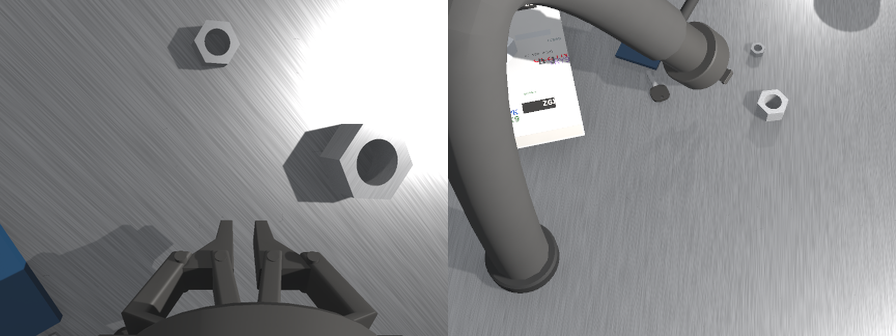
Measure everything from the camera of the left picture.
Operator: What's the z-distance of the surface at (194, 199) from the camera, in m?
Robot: 0.180 m
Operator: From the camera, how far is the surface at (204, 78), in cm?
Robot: 17.4 cm
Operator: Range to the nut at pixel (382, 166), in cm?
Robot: 19.3 cm
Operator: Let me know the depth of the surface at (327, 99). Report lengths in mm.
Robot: 191 mm
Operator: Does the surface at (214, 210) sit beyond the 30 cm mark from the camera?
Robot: no
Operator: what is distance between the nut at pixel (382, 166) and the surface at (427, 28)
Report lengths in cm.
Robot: 8.6 cm
